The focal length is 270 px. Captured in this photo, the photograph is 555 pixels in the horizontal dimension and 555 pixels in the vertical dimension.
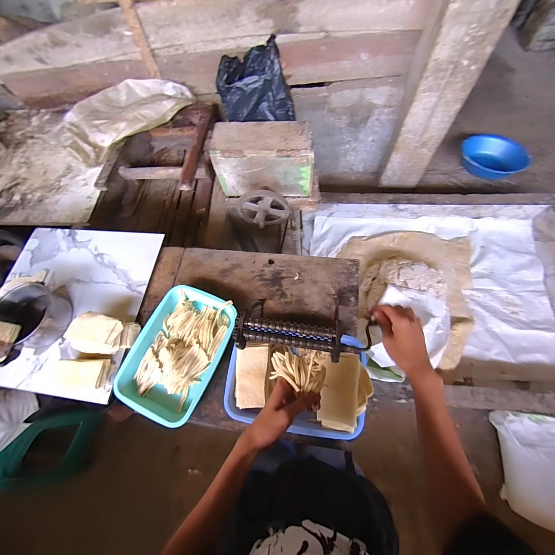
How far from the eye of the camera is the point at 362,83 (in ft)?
4.670

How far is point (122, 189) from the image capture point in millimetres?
1378

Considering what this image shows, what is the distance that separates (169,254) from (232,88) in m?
0.583

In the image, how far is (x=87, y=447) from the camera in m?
1.315

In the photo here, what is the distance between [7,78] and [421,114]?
2247mm

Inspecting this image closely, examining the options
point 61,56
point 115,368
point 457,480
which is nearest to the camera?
point 457,480

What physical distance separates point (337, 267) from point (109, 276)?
683 mm

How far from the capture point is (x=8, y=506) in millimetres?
1189

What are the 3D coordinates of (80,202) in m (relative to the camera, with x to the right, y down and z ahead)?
(-0.929, -0.356, 1.263)

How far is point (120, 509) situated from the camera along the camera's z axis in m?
1.346

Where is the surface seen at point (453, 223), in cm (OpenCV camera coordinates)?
(108.9, -33.7, 165.6)

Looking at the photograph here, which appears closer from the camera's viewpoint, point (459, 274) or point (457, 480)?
point (457, 480)

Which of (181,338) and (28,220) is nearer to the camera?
(181,338)

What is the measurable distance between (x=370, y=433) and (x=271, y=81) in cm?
151.1

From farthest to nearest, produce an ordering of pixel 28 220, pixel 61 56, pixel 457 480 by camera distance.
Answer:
pixel 61 56
pixel 28 220
pixel 457 480

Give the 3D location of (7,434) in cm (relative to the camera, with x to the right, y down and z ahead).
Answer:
(-93.4, 54.3, 92.4)

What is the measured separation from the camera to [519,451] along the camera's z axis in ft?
3.811

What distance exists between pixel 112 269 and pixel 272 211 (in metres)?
0.579

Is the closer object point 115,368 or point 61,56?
point 115,368

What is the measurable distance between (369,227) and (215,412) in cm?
143.6

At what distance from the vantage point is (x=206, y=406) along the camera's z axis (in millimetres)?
640

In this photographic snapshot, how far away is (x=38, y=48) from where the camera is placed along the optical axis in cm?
134.0

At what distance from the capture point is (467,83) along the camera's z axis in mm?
1199
